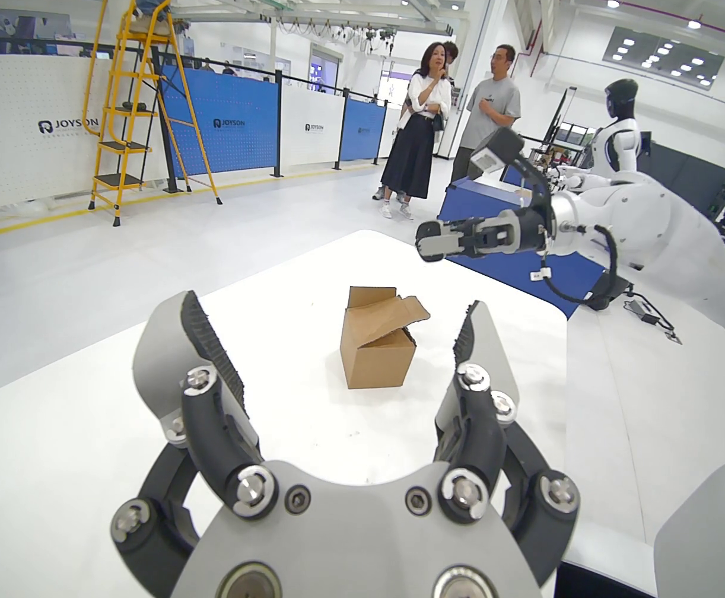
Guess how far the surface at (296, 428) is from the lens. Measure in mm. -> Looks like 328 millimetres.
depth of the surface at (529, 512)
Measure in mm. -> 67 millimetres from the camera.
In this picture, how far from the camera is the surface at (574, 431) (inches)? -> About 48.5 inches from the camera.
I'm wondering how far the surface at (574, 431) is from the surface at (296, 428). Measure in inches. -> They're about 56.5 inches apart.
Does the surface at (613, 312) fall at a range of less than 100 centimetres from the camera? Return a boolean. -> false
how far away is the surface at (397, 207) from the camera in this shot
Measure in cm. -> The surface at (397, 207) sits about 338.7 centimetres away.
